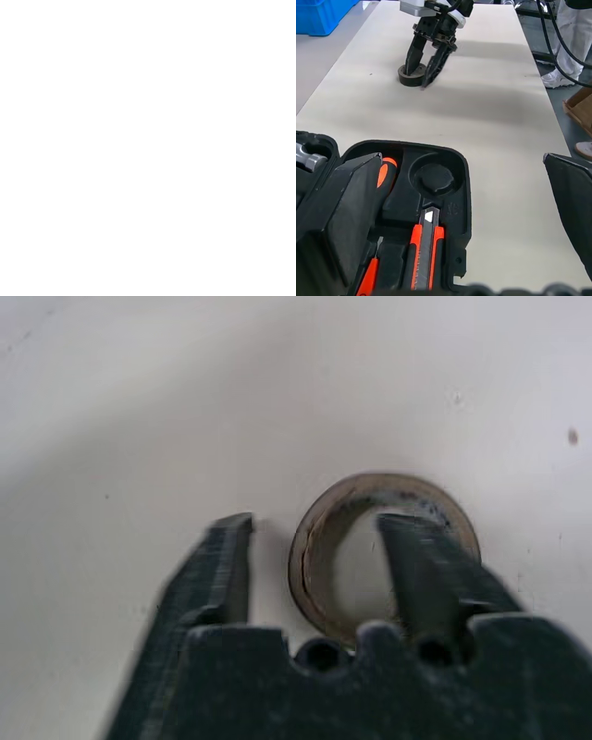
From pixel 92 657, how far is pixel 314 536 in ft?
0.24

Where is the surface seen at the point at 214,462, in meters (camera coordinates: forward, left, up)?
(0.117, 0.025, 0.016)

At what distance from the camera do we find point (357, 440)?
0.12 meters

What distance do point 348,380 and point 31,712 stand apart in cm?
13.9

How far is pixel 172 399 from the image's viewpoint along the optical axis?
123mm

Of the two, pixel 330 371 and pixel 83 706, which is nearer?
pixel 83 706

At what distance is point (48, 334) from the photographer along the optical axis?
12.9 centimetres

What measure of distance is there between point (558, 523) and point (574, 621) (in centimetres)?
2.9

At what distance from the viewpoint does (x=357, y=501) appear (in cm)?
11.2

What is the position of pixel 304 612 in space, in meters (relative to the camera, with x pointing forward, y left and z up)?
(0.104, -0.004, -0.028)

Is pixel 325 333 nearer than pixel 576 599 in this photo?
No

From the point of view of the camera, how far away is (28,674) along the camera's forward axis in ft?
0.34

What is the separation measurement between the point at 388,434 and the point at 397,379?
0.070 feet

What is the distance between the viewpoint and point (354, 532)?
0.11 meters

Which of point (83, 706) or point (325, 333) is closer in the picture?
point (83, 706)

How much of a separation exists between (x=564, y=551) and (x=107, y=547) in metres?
0.14

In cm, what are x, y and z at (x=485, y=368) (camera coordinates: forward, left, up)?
(12.3, -6.6, 4.9)

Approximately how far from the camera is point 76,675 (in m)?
0.10

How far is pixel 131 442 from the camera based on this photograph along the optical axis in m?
0.12

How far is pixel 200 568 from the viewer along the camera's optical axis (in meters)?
0.07

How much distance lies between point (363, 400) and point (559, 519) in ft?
0.23
